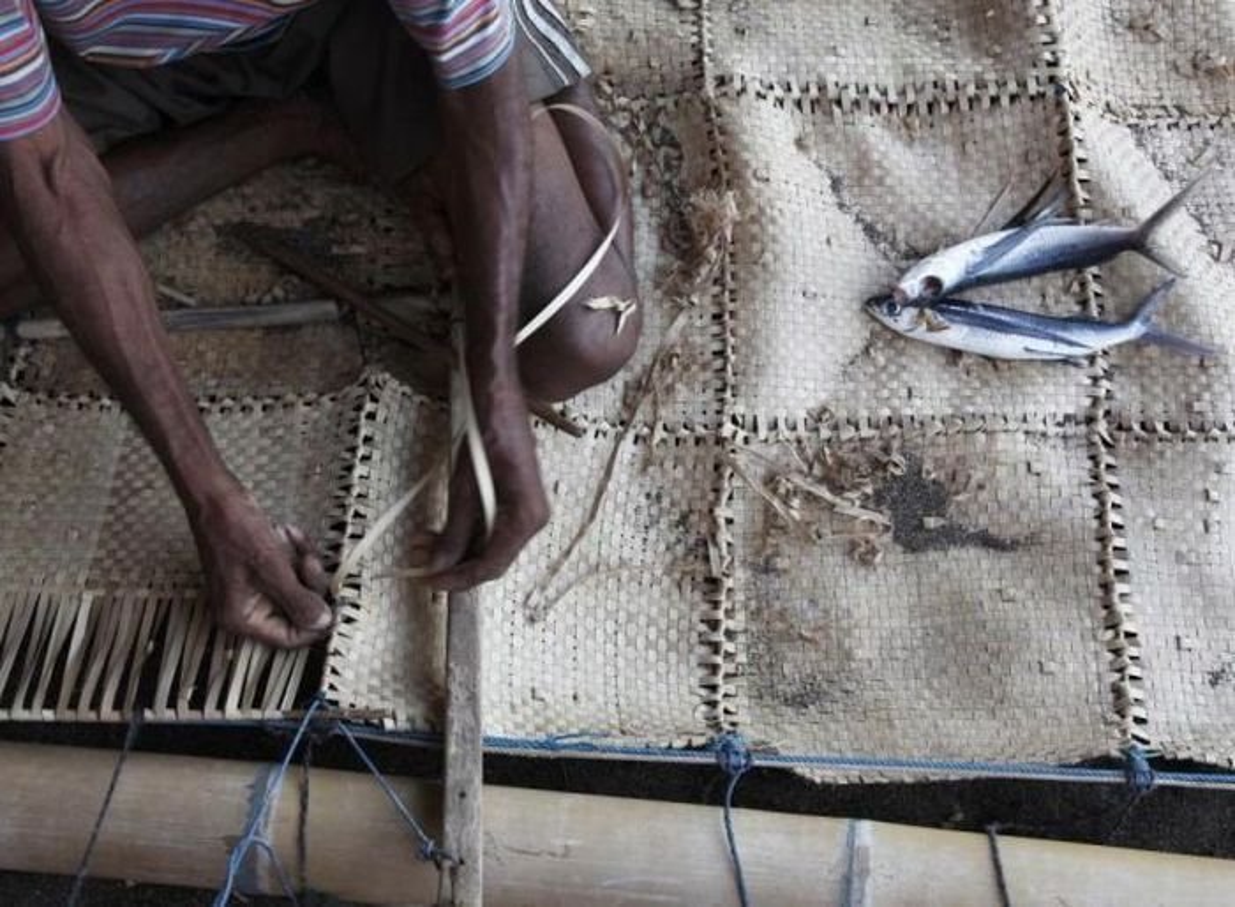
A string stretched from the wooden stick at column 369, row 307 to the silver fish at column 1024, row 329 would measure 0.6m.
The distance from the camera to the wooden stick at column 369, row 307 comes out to 1.7m.
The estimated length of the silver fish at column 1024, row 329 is 0.3m.
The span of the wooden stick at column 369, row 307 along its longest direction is 0.4m.
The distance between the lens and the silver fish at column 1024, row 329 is 1.7m.
